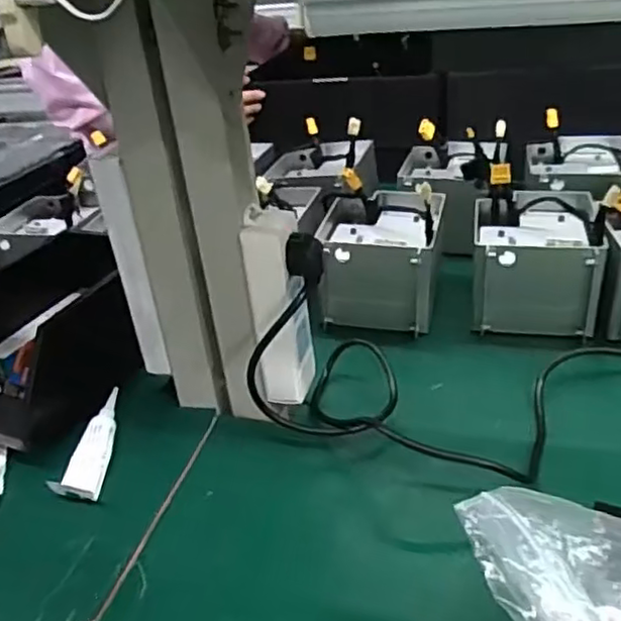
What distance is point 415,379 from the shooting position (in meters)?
0.66

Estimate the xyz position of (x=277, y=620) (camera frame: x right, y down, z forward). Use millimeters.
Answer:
(-23, 209, 453)

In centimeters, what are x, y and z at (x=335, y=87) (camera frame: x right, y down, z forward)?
(4.2, -36.9, 110.2)

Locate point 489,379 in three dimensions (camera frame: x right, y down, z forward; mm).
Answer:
(177, 68, 664)

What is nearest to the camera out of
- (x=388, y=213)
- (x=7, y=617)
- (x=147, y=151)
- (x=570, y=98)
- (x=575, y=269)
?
(x=7, y=617)

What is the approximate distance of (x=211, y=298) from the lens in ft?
1.87

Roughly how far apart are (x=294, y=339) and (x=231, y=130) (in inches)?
7.18

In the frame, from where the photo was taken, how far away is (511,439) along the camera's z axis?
582 millimetres

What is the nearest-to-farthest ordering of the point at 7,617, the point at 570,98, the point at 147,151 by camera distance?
the point at 7,617 < the point at 147,151 < the point at 570,98

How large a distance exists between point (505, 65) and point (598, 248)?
19.29 inches

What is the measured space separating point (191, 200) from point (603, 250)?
404 millimetres

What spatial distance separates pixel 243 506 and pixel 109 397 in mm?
191

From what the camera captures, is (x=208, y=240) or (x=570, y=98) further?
(x=570, y=98)

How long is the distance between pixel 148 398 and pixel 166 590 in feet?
0.74

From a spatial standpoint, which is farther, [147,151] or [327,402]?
[327,402]

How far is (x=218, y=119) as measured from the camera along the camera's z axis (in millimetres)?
485

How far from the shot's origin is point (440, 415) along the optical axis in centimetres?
61.2

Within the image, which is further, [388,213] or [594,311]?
[388,213]

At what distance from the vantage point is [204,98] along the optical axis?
474mm

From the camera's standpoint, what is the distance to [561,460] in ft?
1.84

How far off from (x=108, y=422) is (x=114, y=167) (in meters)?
0.24

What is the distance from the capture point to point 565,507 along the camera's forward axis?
35.8cm

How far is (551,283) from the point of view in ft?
2.25
